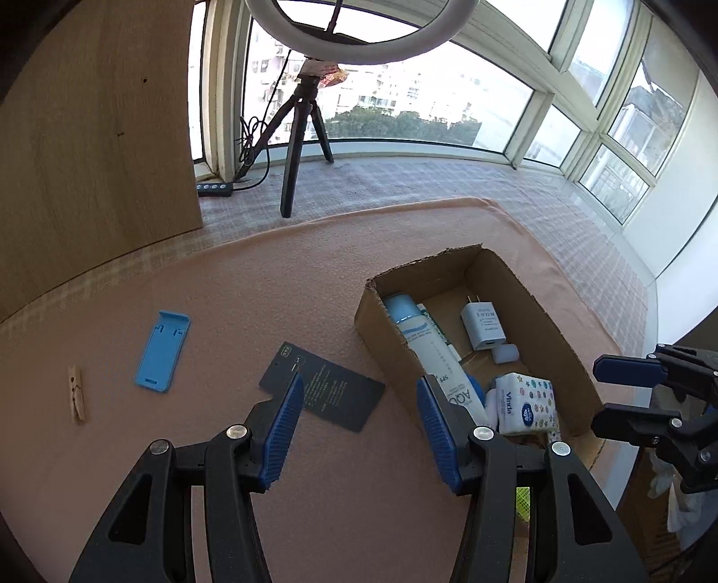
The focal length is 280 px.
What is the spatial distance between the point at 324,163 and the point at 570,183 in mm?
1406

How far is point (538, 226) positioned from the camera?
1.758 feet

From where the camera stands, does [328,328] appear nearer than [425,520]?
No

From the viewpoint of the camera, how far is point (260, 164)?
412 millimetres

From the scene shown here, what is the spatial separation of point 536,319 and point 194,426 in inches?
13.82

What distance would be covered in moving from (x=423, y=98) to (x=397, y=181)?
0.26 meters

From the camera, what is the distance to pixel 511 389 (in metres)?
0.21

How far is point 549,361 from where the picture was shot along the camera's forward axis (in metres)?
0.25

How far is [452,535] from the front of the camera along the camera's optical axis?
166mm

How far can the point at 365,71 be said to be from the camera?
1.302ft

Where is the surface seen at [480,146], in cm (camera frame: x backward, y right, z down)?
(-71.2, 38.0, -50.8)

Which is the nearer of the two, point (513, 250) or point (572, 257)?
point (513, 250)

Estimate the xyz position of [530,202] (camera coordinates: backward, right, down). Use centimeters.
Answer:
(-61.9, 46.7, -28.7)

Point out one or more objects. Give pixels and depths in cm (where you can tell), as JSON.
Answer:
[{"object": "wooden panel", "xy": [90, 144]}, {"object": "cardboard box", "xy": [557, 341], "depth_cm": 24.5}, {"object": "blue phone stand", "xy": [163, 351], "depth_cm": 20.6}, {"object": "cable remote", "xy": [216, 189]}, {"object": "wooden clothespin", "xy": [77, 393]}, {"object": "pink cloth", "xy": [225, 296], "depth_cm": 25.9}]

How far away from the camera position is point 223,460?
6.0 cm

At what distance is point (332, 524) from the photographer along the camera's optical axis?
0.16 metres

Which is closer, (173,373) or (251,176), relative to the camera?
(173,373)

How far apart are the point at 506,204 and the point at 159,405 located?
71.3 centimetres
